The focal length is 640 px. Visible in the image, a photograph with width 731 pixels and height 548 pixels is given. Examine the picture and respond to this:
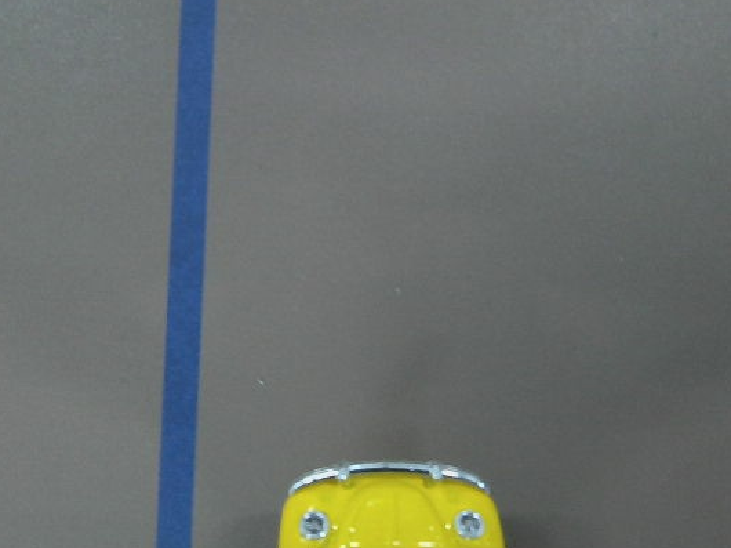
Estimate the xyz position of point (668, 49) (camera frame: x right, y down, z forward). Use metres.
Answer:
(0.088, -0.066, 0.192)

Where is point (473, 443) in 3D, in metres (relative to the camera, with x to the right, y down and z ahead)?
(0.031, 0.049, 0.184)

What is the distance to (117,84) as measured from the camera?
186mm

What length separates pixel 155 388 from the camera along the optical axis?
182 millimetres

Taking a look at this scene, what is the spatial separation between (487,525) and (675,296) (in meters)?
0.095

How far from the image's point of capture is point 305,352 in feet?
0.604

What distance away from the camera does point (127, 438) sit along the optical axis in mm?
181

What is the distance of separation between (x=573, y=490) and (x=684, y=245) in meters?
0.078

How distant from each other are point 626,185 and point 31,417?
0.185 metres

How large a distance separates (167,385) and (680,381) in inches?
5.83

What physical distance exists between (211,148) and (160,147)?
0.59 inches

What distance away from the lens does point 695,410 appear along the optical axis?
0.614ft

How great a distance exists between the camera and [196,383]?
18.2cm

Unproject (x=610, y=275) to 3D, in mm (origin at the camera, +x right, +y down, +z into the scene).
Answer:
(71, 0, 188)

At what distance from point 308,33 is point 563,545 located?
0.165 meters

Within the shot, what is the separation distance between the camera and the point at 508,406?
7.30 inches

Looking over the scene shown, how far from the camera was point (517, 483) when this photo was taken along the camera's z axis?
0.184 m

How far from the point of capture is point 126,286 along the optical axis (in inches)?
7.20
